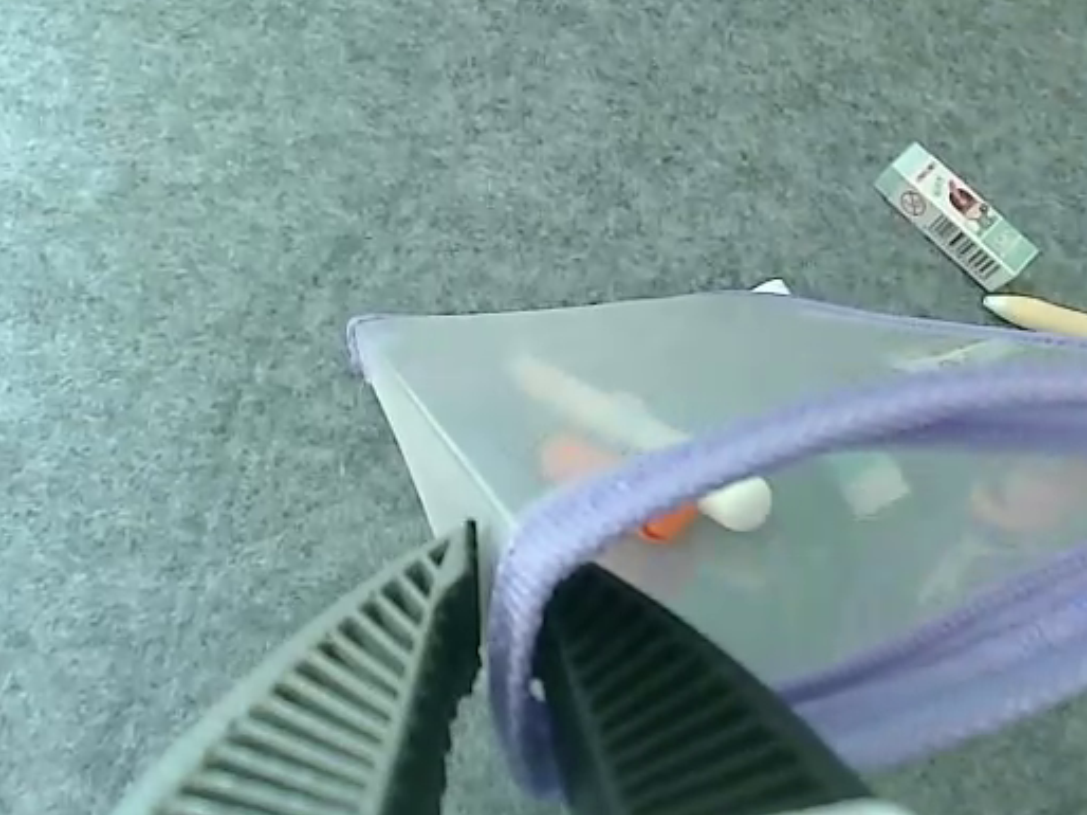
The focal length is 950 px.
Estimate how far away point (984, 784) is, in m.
0.285
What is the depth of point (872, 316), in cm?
33.4
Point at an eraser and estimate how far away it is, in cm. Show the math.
Location: (961, 214)
Edges: (894, 161), (1019, 276)
Apparent size = sqrt((1019 - 894)**2 + (276 - 161)**2) = 170 px
Actual size ~ 6.2 cm
Depth = focal length * actual size / apparent size = 950 * 6.2 / 170 = 34.6 cm
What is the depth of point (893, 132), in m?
0.364
